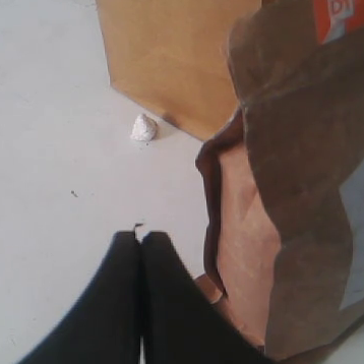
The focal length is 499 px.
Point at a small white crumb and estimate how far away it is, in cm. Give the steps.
Position in the image: (143, 128)
Opposite edges: (142, 142), (147, 116)
Size in the image = √((147 − 142)² + (142 − 116)²) = 26 px
Actual size ≈ 1.9 cm
Depth = focal length × actual size / size in the image = 499 × 1.9 / 26 = 36.5 cm
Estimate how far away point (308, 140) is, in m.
0.152
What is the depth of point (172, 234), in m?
0.292
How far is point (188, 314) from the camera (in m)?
0.081
